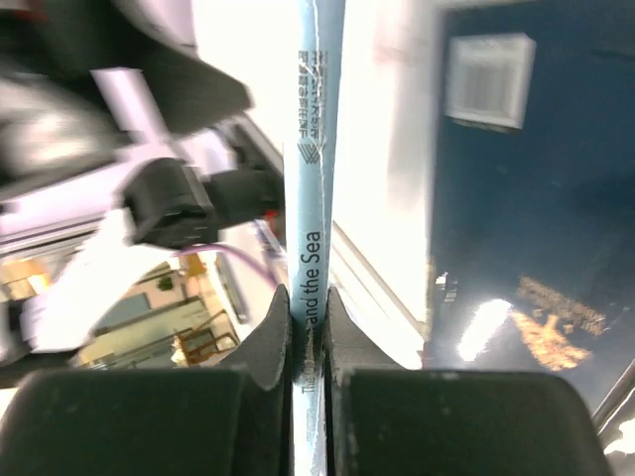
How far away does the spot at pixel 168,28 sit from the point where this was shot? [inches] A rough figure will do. 23 inches
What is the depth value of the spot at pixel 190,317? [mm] 4571 millimetres
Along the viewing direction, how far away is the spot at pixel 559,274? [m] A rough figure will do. 0.15 metres
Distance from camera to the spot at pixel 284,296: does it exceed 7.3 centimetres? yes
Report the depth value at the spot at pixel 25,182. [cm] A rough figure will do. 15 centimetres
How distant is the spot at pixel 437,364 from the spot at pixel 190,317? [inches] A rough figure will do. 184 inches
